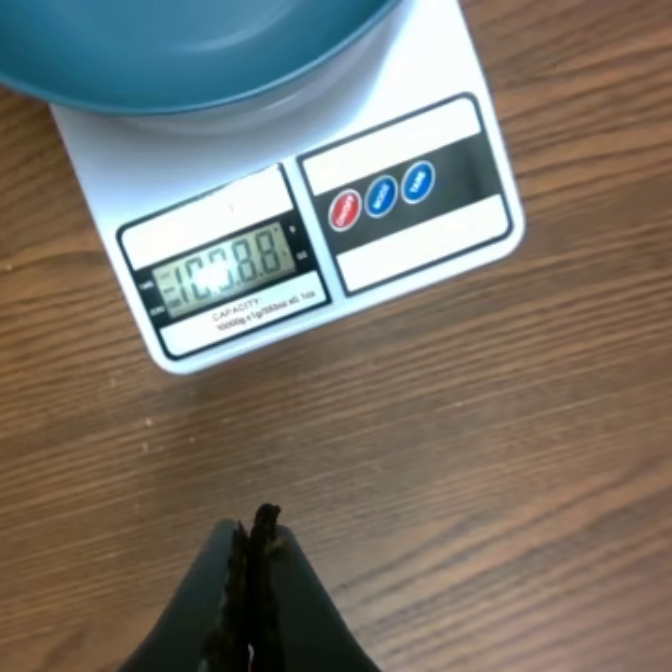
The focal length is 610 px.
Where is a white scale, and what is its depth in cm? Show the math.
Pixel: (297, 206)
Edge pixels: (106, 246), (495, 116)
Size in the image = √((495 - 106)² + (246 - 116)²) = 410 px
Actual size ≈ 15.1 cm
Depth = focal length · actual size / size in the image = 610 · 15.1 / 410 = 22.5 cm
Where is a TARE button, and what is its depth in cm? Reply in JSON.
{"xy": [420, 174], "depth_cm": 22.3}
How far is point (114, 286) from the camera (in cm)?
25.2
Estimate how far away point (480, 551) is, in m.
0.255
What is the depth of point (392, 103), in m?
0.218
